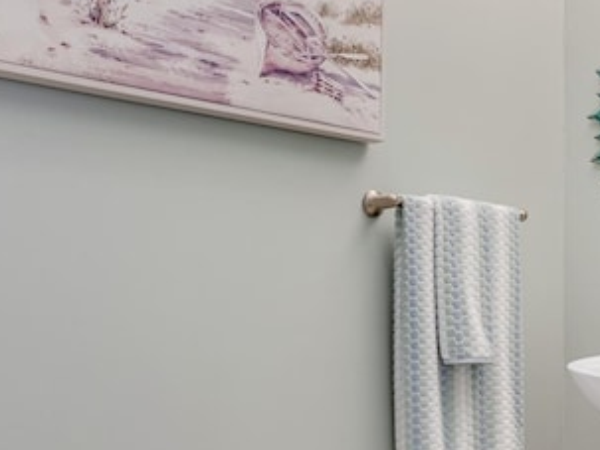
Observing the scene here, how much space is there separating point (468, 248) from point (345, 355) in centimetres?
35

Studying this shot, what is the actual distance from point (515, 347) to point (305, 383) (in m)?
0.51

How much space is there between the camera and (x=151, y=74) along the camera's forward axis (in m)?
1.01

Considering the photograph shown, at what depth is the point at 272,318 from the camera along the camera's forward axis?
1.12 meters

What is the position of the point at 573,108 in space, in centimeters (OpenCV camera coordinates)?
(75, -31, 161)

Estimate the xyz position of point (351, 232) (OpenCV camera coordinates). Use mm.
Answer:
(111, 21, 1236)

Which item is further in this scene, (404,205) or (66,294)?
(404,205)

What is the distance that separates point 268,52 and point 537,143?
2.73 feet

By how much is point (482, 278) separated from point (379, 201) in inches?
11.2

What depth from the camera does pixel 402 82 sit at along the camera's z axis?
1336mm

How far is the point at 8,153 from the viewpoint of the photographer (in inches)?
36.3

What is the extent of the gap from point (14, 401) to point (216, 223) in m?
0.44

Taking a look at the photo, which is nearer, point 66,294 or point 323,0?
point 66,294

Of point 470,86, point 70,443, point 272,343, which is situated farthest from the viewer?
point 470,86

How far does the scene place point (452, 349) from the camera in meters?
1.16

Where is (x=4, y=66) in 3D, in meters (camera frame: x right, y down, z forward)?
(-0.43, -0.22, 0.90)

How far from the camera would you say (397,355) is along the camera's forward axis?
119cm

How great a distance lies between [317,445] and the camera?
114cm

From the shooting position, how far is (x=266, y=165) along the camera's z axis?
1.15m

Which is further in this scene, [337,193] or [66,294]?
[337,193]

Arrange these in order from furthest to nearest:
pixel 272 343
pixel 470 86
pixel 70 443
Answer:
pixel 470 86 → pixel 272 343 → pixel 70 443

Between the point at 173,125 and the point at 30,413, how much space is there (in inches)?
20.7

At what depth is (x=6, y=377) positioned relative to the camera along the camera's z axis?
88cm
